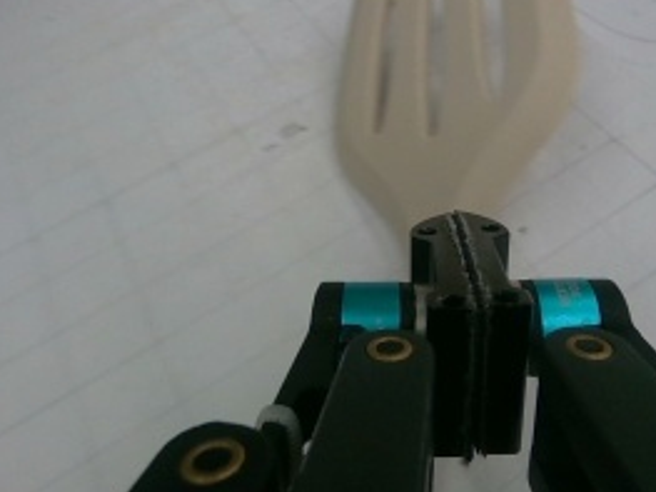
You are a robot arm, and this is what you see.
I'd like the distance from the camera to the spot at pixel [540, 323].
From the lens, the spot at pixel [540, 323] is about 7.4 cm away.

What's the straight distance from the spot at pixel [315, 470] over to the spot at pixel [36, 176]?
Going straight from the spot at pixel [315, 470] to the spot at pixel [36, 176] covers 18.2 cm.

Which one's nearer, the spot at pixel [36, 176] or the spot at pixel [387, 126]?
Of the spot at pixel [36, 176] and the spot at pixel [387, 126], the lower depth value goes to the spot at pixel [387, 126].

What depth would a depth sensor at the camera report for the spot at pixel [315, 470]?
In this image, the depth of the spot at pixel [315, 470] is roughly 5.0 cm.

